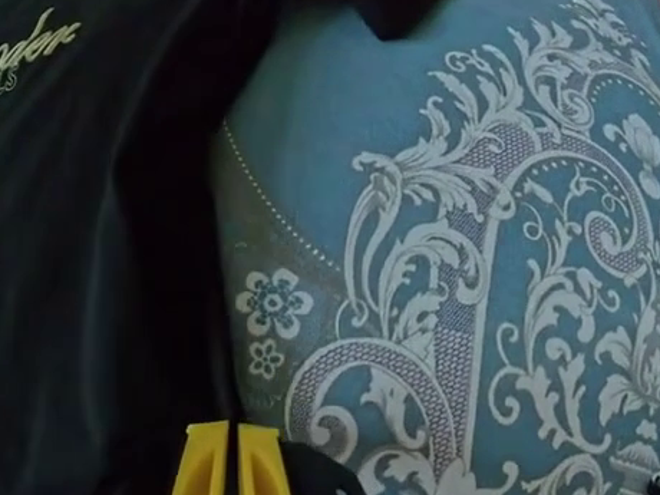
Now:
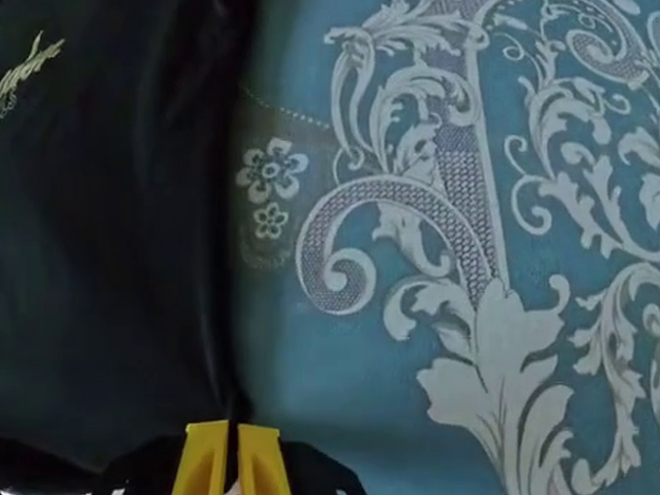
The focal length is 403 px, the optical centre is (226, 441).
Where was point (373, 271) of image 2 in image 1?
[355, 433]
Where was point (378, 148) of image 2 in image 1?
[383, 309]
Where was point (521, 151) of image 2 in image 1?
[511, 341]
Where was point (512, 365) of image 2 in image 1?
out of view
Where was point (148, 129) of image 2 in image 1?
[147, 215]
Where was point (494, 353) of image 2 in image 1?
out of view
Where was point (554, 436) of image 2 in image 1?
out of view
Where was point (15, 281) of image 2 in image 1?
out of view
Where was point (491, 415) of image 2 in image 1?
out of view
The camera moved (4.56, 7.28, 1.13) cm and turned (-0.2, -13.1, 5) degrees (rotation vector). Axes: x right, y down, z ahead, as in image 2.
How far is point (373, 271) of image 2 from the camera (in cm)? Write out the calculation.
Same point in image 1: (355, 433)
Lens distortion: too large to triangulate
Estimated depth ≈ 18.7 cm
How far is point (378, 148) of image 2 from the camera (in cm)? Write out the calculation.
Same point in image 1: (383, 309)
Lens distortion: too large to triangulate
Estimated depth ≈ 17.4 cm
